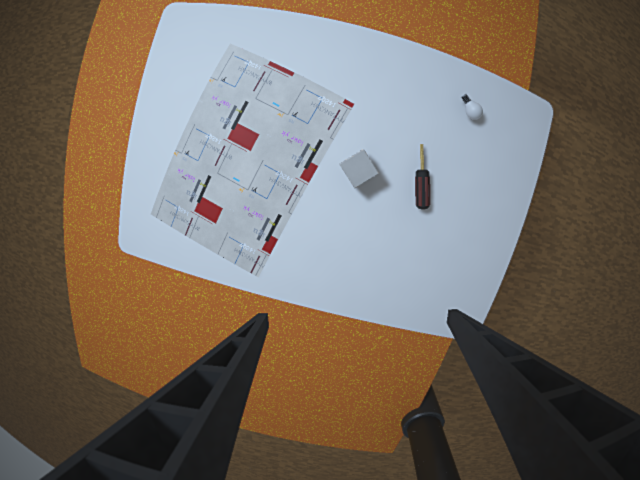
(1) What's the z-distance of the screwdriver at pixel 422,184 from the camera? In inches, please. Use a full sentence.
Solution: The depth of the screwdriver at pixel 422,184 is 16.4 inches.
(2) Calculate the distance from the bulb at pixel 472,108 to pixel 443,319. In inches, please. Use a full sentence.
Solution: Between the bulb at pixel 472,108 and pixel 443,319, the distance is 13.3 inches.
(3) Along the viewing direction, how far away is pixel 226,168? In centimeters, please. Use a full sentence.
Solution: Seen from the camera, pixel 226,168 lies at a depth of 44.5 centimeters.
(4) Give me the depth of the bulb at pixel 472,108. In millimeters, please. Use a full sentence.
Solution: From where the picture was taken, the bulb at pixel 472,108 is about 379 millimeters away.
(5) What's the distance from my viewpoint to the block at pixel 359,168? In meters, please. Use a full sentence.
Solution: The z-distance from the camera to the block at pixel 359,168 is 0.398 meters.
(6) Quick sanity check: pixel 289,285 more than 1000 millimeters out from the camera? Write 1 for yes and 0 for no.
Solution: 0
